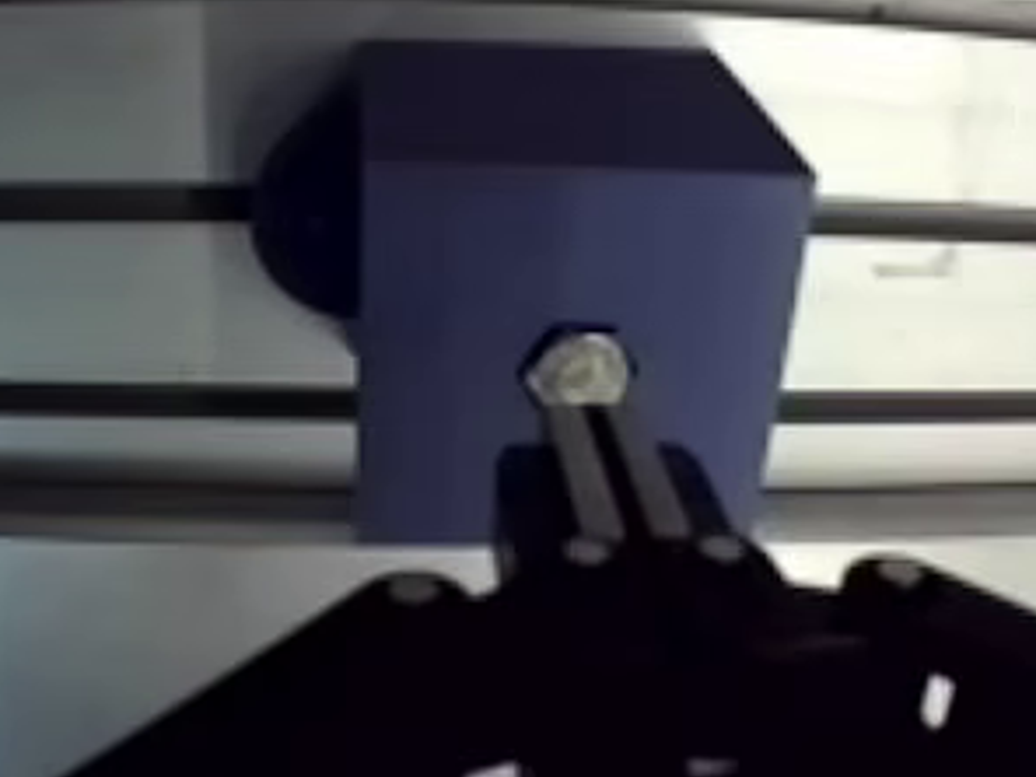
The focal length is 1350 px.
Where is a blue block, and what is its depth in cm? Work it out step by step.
Position in the image: (586, 180)
Edges: (362, 293), (796, 286)
Size in pixels = sqrt((796 - 362)**2 + (293 - 286)**2) = 434 px
Actual size ~ 7.3 cm
Distance = focal length * actual size / size in pixels = 1350 * 7.3 / 434 = 22.7 cm
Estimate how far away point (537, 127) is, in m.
0.224
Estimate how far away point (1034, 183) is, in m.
0.282
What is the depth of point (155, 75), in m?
0.274
